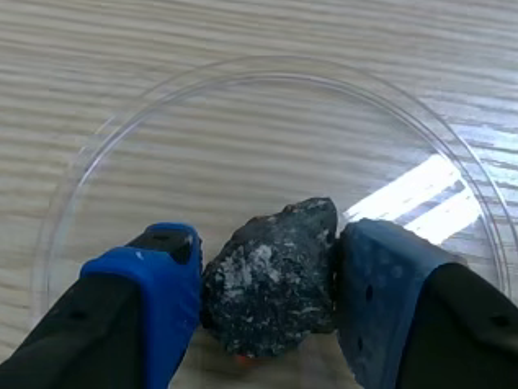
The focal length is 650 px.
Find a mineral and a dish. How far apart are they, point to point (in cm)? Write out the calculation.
Mineral: pixel (272, 275), depth ≈ 13.1 cm
Dish: pixel (255, 133), depth ≈ 13.8 cm
Gap across the image ≈ 3.0 cm
Depth gap = 13.8 - 13.1 = 0.7 cm
Distance = √(gap across the image² + depth gap²) = √(3.0² + 0.7²) = 3.1 cm
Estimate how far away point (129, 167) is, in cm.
13.7
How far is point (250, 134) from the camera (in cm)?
13.8
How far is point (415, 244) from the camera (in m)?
0.12
